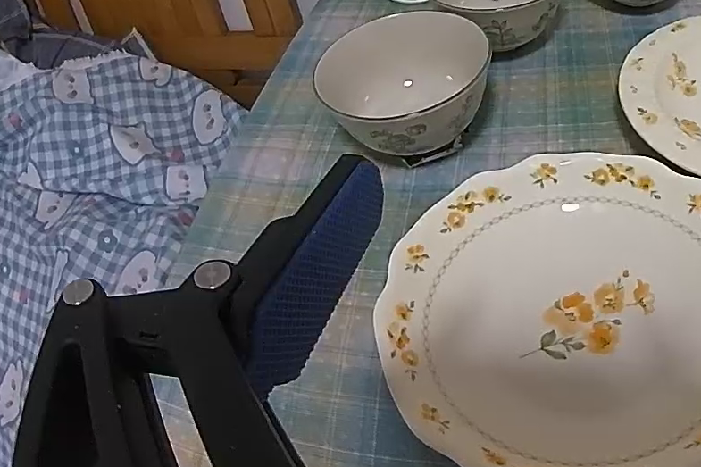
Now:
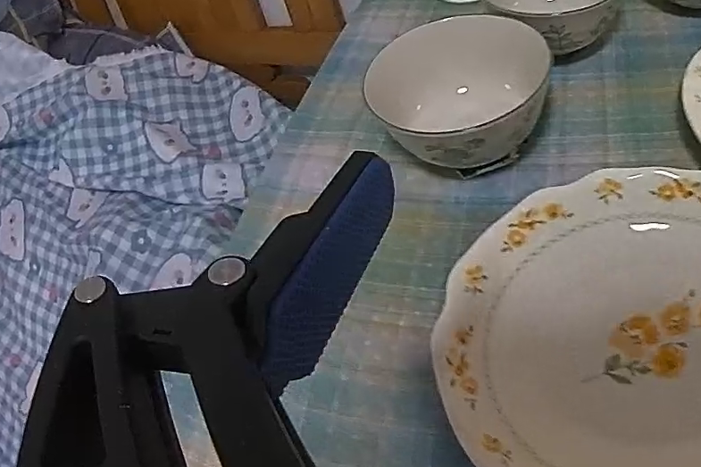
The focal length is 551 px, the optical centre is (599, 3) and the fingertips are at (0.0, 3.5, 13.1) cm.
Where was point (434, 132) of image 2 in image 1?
[376, 118]
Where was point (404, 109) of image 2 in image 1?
[351, 99]
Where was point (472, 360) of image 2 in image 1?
[413, 334]
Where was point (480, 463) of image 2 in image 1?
[419, 432]
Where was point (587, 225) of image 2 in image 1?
[523, 208]
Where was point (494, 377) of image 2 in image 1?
[433, 350]
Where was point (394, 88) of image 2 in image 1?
[342, 81]
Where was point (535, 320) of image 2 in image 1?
[473, 297]
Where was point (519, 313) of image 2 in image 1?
[458, 290]
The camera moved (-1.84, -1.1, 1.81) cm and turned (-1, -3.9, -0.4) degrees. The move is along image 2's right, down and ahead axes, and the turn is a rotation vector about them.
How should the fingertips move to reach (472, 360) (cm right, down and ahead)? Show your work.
Same point in image 1: (413, 334)
Lens distortion: too large to triangulate
Depth by eye ≈ 22.6 cm
Right of the camera ≈ -6.3 cm
Down from the camera ≈ 17.7 cm
Offset = (right, down, depth) − fingertips = (-6.3, 17.7, 22.6) − (0.0, 3.5, 13.1) = (-6.3, 14.2, 9.5) cm
Is that point where the fingertips would close? no
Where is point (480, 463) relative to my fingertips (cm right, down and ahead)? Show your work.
Same point in image 1: (419, 432)
Lens distortion: too large to triangulate
Depth by eye ≈ 17.0 cm
Right of the camera ≈ -5.1 cm
Down from the camera ≈ 19.7 cm
Offset = (right, down, depth) − fingertips = (-5.1, 19.7, 17.0) − (0.0, 3.5, 13.1) = (-5.1, 16.2, 3.9) cm
Is that point where the fingertips would close? no
